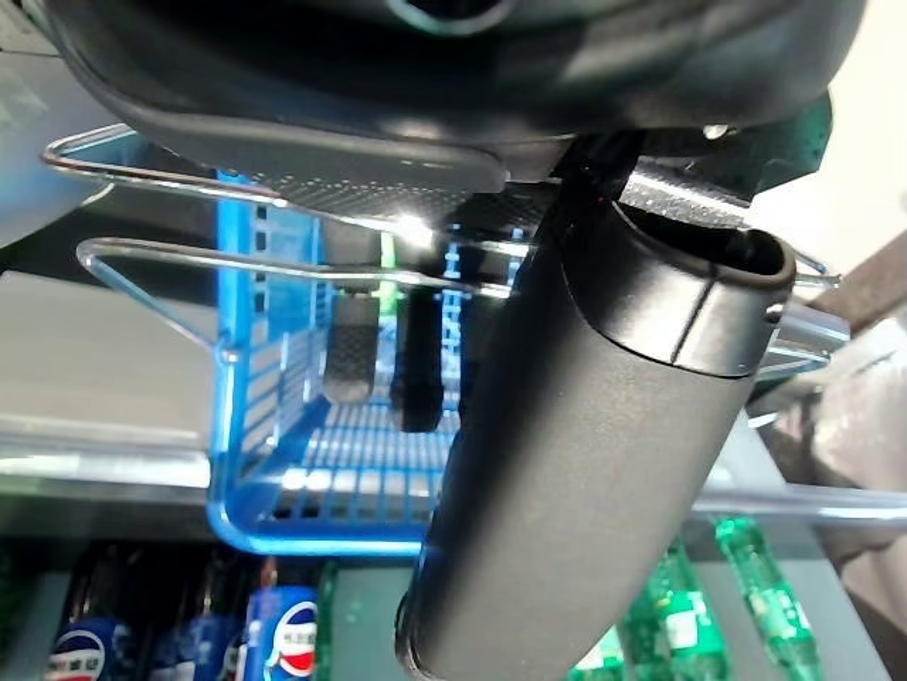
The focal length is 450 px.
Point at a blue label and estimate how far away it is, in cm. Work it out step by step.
Location: (281, 616)
Opposite edges: (245, 632), (315, 634)
Span in pixels = √((315 - 245)² + (634 - 632)²) = 70 px
True span ≈ 5.5 cm
Depth = focal length · true span / span in pixels = 450 · 5.5 / 70 = 35.4 cm
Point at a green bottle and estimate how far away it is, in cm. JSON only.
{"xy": [782, 624], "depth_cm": 53.7}
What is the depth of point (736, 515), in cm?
61.2
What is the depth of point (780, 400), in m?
1.217
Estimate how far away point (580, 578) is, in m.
0.083
